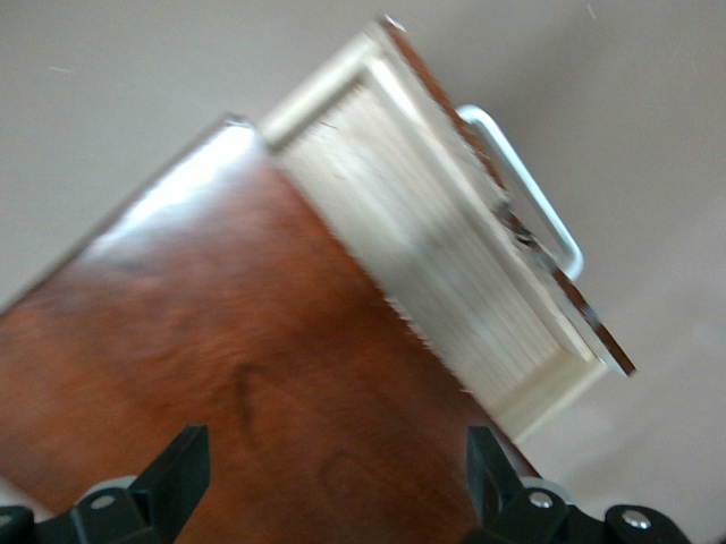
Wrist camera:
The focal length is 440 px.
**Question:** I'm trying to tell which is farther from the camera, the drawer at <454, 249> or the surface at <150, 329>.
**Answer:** The drawer at <454, 249> is further away.

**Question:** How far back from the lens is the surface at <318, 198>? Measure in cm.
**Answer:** 34.6 centimetres or so.

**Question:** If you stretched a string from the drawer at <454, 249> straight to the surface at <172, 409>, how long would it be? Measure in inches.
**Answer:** Around 9.6 inches.

